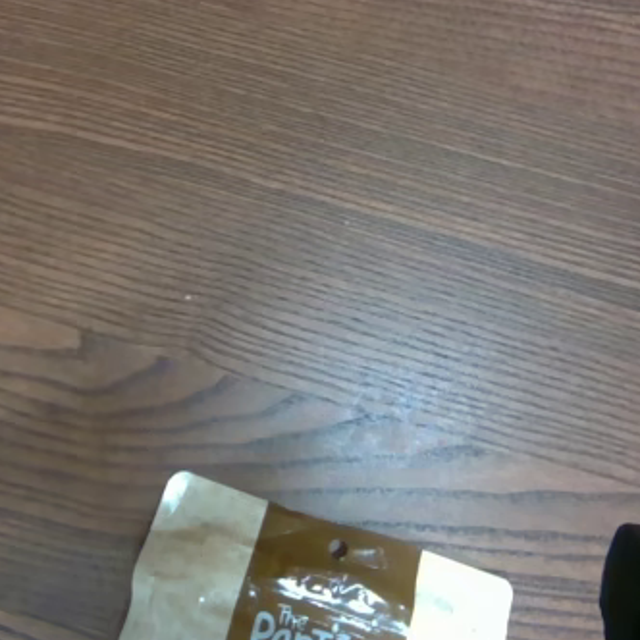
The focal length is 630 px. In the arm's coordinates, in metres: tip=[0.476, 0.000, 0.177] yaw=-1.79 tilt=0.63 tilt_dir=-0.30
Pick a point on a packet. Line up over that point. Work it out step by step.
Packet: pixel (286, 596)
Going straight down, the gripper lands at: (235, 485)
Gap right in the image ~ 0.021 m
Gap up in the image ~ -0.043 m
Image right, in the arm's axes = (cos(yaw), sin(yaw)) = (cos(-1.79), sin(-1.79)) = (-0.217, -0.976)
Image up, in the arm's axes = (-sin(yaw), cos(yaw)) = (0.976, -0.217)
Move = gap right * image right + gap up * image up = 0.021 * (-0.217, -0.976) + (-0.043) * (0.976, -0.217) = (-0.047, -0.011) m
New position = tip + move = (0.476, 0.000) + (-0.047, -0.011) = (0.429, -0.011) m
Length of the move = sqrt((-0.047)**2 + (-0.011)**2) = 0.048 m
Lined up to begin with (within 0.02 m)? 0.048 >= 0.02, so no
